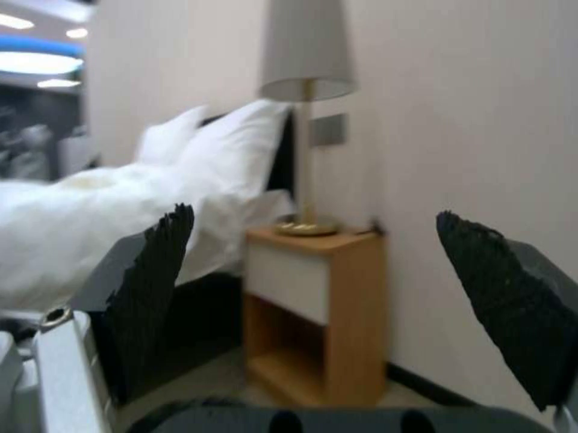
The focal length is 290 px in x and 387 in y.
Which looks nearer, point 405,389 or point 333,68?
point 333,68

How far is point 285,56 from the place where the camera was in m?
0.848

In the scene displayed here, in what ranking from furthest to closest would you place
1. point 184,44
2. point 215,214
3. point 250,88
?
point 184,44, point 250,88, point 215,214

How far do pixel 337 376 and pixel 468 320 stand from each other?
43.1cm

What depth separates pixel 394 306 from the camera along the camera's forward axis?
3.484 feet

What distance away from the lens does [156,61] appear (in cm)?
238.7

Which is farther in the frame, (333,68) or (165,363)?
(165,363)

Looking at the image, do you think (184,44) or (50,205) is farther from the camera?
(184,44)

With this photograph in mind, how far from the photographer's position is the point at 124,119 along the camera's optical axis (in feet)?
9.836

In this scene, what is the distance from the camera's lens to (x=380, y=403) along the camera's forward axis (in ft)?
3.222

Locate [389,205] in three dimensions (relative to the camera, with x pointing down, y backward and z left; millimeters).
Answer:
(-32, -1065, -363)

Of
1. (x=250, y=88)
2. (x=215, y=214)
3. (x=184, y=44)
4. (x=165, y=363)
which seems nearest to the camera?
(x=215, y=214)

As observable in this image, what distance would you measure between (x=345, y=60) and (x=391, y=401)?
2.767ft

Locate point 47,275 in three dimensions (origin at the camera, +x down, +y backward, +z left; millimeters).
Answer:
(102, -674, 560)

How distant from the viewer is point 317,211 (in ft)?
4.268

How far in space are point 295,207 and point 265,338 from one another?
0.474m

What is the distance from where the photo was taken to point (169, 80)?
7.396ft

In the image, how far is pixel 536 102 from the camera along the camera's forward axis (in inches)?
30.01

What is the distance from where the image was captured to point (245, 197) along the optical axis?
1.139 meters

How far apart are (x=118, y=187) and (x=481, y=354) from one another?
1.146m

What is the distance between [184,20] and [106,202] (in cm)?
160.9

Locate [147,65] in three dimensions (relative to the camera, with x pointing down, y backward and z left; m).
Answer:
(-0.988, -2.532, 1.233)

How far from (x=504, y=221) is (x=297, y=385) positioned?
71.8 cm
